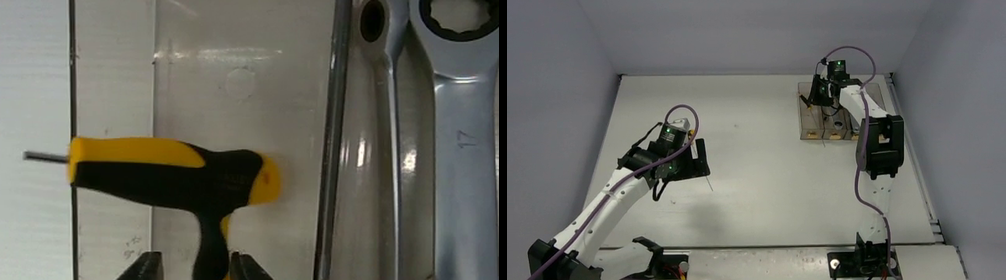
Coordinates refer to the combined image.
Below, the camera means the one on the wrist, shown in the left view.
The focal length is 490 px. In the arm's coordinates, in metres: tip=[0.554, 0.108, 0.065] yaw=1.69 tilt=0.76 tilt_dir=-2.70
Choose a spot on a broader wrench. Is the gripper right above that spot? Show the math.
Broader wrench: pixel (464, 148)
Spot straight below the gripper: (194, 263)
Gap right in the picture ≈ 0.079 m
Gap up in the picture ≈ 0.034 m
Picture right, in the arm's axes = (cos(yaw), sin(yaw)) = (cos(1.69), sin(1.69)) = (-0.119, 0.993)
Picture up, in the arm's axes = (-sin(yaw), cos(yaw)) = (-0.993, -0.119)
Move = gap right × picture right + gap up × picture up = 0.079 × (-0.119, 0.993) + 0.034 × (-0.993, -0.119) = (-0.043, 0.074) m
New position = tip + move = (0.554, 0.108) + (-0.043, 0.074) = (0.511, 0.182) m
Length of the move = √((-0.043)² + 0.074²) = 0.086 m
Lined up (within 0.02 m)? 0.086 ≥ 0.02, so no
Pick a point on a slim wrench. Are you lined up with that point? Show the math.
Slim wrench: pixel (383, 148)
Spot straight below the gripper: (194, 263)
Gap right in the picture ≈ 0.055 m
Gap up in the picture ≈ 0.033 m
Picture right, in the arm's axes = (cos(yaw), sin(yaw)) = (cos(1.69), sin(1.69)) = (-0.119, 0.993)
Picture up, in the arm's axes = (-sin(yaw), cos(yaw)) = (-0.993, -0.119)
Move = gap right × picture right + gap up × picture up = 0.055 × (-0.119, 0.993) + 0.033 × (-0.993, -0.119) = (-0.039, 0.051) m
New position = tip + move = (0.554, 0.108) + (-0.039, 0.051) = (0.515, 0.159) m
Length of the move = √((-0.039)² + 0.051²) = 0.064 m
Lined up (within 0.02 m)? 0.064 ≥ 0.02, so no
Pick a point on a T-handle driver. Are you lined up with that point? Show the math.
T-handle driver: pixel (176, 166)
Spot straight below the gripper: (194, 263)
Gap right in the picture ≈ -0.003 m
Gap up in the picture ≈ 0.031 m
Picture right, in the arm's axes = (cos(yaw), sin(yaw)) = (cos(1.69), sin(1.69)) = (-0.119, 0.993)
Picture up, in the arm's axes = (-sin(yaw), cos(yaw)) = (-0.993, -0.119)
Move = gap right × picture right + gap up × picture up = -0.003 × (-0.119, 0.993) + 0.031 × (-0.993, -0.119) = (-0.030, -0.007) m
New position = tip + move = (0.554, 0.108) + (-0.030, -0.007) = (0.524, 0.101) m
Length of the move = √((-0.030)² + (-0.007)²) = 0.031 m
Lined up (within 0.02 m)? 0.031 ≥ 0.02, so no
